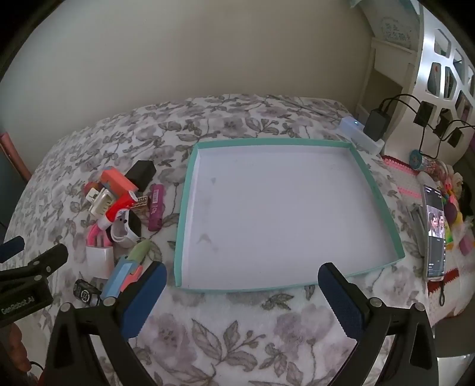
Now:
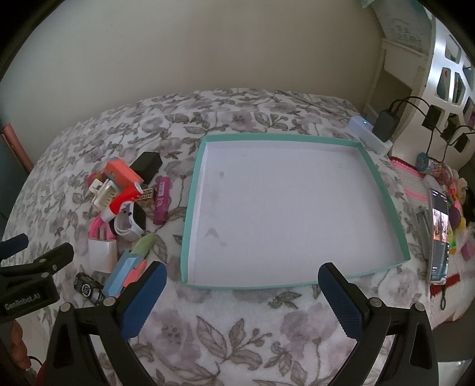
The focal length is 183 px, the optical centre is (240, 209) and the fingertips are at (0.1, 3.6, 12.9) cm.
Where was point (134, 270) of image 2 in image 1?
[131, 275]
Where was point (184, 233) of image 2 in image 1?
[177, 239]
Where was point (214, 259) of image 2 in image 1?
[207, 263]
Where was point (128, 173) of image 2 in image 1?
[123, 182]
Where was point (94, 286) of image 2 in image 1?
[93, 291]
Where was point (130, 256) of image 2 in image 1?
[126, 262]
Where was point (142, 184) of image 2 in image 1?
[137, 192]
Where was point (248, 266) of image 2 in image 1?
[241, 270]
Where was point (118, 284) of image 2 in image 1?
[116, 289]
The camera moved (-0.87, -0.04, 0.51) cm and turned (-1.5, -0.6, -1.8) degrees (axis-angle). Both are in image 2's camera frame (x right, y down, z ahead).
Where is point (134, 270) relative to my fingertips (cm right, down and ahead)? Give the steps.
In image 1: (131, 275)
Lens distortion: too large to triangulate
Depth by eye ~ 18.1 cm
Right of the camera ~ -12.5 cm
Down from the camera ~ 7.2 cm
Offset = (right, down, depth) - fingertips = (-12.5, 7.2, 18.1) - (0.1, 3.6, 12.9) = (-12.6, 3.6, 5.2) cm
Between the fingers? no
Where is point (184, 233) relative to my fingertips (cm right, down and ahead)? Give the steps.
In image 1: (177, 239)
Lens distortion: small
Without the rotation = (177, 239) rotated by (1.5, 0.6, 1.8) degrees = (179, 232)
Parallax in x = 179 - 184 = -5 px, too small to triangulate
Depth by eye ~ 19.5 cm
Right of the camera ~ -6.2 cm
Down from the camera ~ 2.7 cm
Offset = (right, down, depth) - fingertips = (-6.2, 2.7, 19.5) - (0.1, 3.6, 12.9) = (-6.3, -0.9, 6.6) cm
Between the fingers? no
